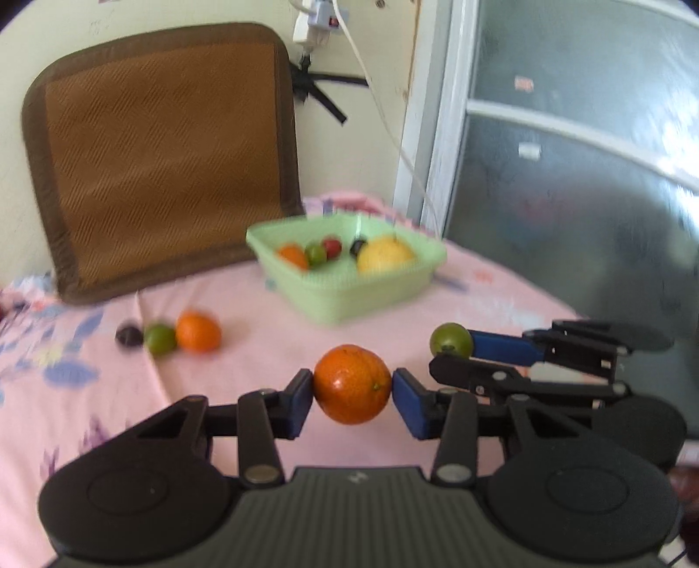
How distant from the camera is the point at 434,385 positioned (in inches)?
9.38

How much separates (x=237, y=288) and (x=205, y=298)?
3.8 centimetres

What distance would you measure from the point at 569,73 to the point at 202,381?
622 mm

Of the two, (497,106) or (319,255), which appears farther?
(497,106)

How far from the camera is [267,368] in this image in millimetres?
235

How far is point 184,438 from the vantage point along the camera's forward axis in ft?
0.218

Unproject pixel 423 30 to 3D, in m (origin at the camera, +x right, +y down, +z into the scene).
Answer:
(0.132, -0.544, 0.478)

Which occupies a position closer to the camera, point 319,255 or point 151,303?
point 151,303

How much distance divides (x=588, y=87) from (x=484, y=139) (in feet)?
0.735

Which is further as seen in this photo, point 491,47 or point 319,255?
point 491,47

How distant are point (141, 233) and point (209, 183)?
11.9 centimetres

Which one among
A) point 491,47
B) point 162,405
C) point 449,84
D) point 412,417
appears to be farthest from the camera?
point 449,84

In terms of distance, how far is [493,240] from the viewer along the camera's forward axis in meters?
0.560

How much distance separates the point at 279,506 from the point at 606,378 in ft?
0.607

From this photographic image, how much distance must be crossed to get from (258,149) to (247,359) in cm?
32.4

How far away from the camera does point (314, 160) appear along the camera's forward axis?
518mm

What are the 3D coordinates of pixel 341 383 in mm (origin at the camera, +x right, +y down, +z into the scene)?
(-7, 36, 138)

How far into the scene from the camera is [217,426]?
8.9 cm

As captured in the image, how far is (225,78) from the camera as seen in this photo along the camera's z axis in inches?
13.23

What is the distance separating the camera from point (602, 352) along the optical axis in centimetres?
14.7

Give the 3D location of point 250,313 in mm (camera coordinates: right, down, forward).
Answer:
(-101, 12, 298)

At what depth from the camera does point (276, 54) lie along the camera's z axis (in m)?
0.360

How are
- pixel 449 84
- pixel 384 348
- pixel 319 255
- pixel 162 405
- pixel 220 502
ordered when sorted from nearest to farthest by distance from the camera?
pixel 220 502 < pixel 162 405 < pixel 384 348 < pixel 319 255 < pixel 449 84
